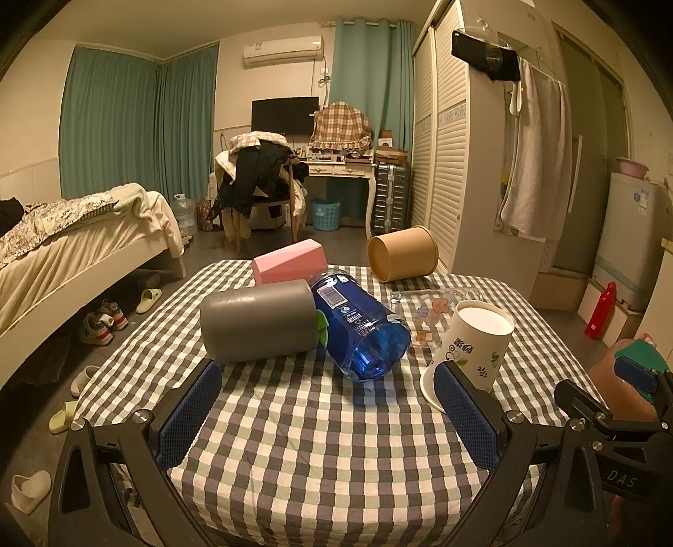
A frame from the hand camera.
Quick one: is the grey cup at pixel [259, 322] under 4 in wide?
yes

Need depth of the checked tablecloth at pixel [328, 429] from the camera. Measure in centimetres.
I'd estimate 17.4 cm.

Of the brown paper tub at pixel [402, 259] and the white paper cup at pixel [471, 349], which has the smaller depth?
The white paper cup is closer to the camera.

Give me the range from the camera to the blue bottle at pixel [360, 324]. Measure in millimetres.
About 198 mm.

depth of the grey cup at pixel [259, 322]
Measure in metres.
That's 0.213 m.

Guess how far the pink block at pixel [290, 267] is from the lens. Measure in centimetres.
Around 34.9 cm.

